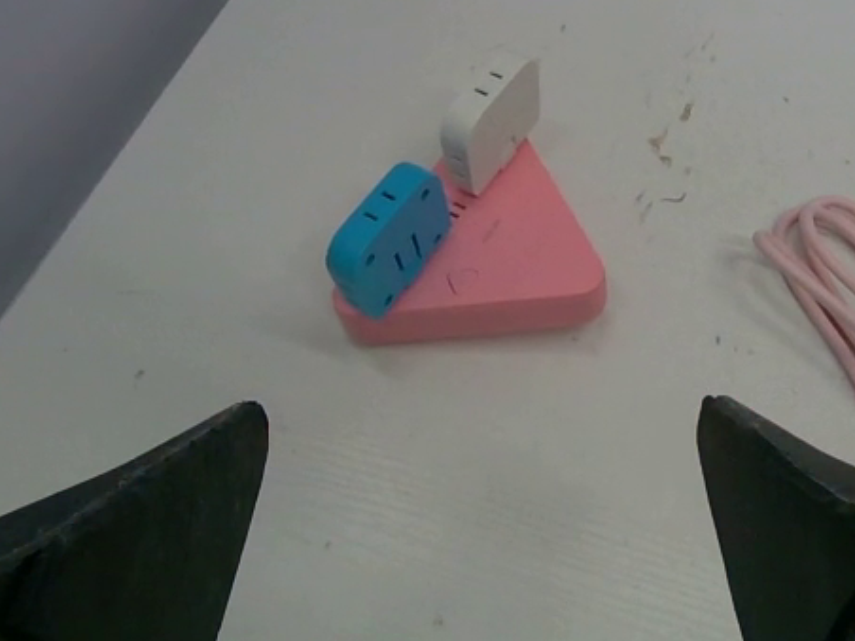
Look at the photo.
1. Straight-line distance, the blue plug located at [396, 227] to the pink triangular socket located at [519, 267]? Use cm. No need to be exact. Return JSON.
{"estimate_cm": 7}
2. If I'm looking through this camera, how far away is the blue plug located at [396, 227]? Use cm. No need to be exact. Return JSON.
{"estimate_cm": 32}
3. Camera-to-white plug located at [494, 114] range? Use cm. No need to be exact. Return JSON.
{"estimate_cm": 35}
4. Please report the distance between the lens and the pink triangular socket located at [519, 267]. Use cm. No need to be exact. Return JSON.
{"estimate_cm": 36}
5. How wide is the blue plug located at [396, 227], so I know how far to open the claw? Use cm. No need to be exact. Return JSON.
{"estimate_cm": 6}
